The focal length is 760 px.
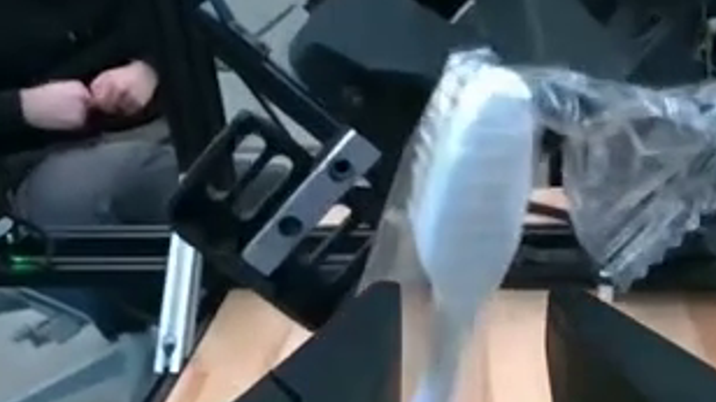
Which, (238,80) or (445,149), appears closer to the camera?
(445,149)

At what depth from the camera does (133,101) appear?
54.79 inches

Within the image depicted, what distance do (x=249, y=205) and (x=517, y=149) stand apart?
11.4 cm

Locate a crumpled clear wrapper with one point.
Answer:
[659,161]

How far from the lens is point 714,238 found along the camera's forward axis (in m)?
0.575

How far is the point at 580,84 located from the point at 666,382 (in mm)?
45

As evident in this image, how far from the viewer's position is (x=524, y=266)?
23.27 inches

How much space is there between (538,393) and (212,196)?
351 millimetres

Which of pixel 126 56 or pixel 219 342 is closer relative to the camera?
pixel 219 342

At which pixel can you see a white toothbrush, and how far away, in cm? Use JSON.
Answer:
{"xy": [459, 205], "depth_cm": 10.4}

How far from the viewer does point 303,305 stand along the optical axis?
20.5 cm

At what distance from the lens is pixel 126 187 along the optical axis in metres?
1.055

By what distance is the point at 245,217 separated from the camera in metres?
0.204

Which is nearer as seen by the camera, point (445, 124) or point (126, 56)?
point (445, 124)

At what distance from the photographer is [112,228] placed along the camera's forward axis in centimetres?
71.2

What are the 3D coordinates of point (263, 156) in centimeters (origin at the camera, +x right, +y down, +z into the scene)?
(-2.5, -1.2, 20.2)

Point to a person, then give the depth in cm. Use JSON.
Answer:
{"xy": [31, 19], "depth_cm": 136.0}

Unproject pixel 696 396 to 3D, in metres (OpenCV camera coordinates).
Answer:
(0.031, 0.018, 0.068)

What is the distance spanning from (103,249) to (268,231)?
0.537 metres

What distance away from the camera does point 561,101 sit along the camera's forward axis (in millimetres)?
101
